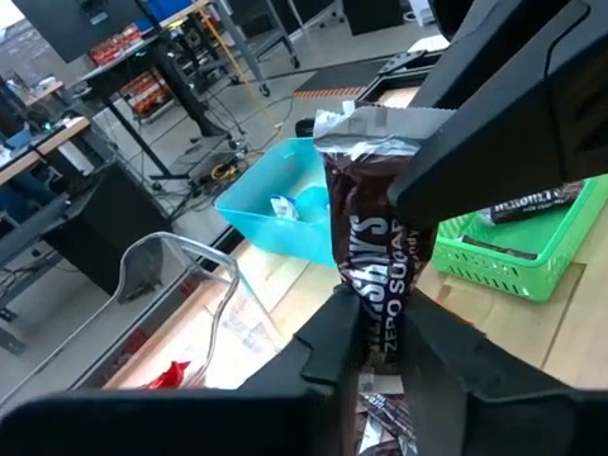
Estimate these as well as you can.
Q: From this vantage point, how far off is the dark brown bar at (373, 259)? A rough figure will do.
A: About 0.09 metres
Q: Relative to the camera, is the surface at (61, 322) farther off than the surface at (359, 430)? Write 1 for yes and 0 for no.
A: 1
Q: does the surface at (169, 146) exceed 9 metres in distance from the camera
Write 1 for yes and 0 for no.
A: 0
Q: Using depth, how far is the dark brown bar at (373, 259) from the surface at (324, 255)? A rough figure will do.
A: About 0.28 metres
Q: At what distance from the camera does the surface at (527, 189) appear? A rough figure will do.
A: About 0.08 metres
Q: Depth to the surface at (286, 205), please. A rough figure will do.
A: About 0.47 metres
